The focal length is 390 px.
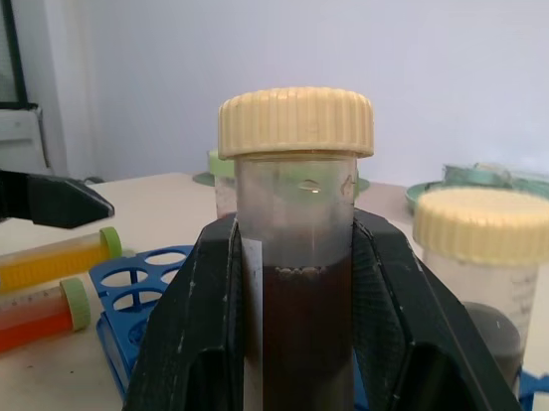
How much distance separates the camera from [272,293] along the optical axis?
0.079 meters

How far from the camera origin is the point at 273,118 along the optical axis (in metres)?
0.072

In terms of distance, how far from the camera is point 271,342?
8.0cm

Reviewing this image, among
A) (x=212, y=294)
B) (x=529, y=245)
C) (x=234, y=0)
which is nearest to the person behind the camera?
(x=212, y=294)

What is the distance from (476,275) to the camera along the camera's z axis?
4.14 inches

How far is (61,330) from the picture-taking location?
0.237 metres

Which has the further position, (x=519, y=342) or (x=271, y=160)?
(x=519, y=342)

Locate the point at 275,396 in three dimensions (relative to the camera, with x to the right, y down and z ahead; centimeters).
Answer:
(0.0, 4.0, 8.2)

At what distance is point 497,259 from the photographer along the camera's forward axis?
10.0cm

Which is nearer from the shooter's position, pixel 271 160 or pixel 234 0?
pixel 271 160

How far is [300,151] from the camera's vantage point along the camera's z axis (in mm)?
73

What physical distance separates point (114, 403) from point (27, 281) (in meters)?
0.178

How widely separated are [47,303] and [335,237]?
0.728 feet

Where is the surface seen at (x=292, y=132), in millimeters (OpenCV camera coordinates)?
(3, -13, 72)

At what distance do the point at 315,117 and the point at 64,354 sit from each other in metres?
0.219

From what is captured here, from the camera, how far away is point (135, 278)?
0.789ft

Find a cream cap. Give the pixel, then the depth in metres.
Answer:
(295, 125), 0.072 metres

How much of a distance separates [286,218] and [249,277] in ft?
0.051
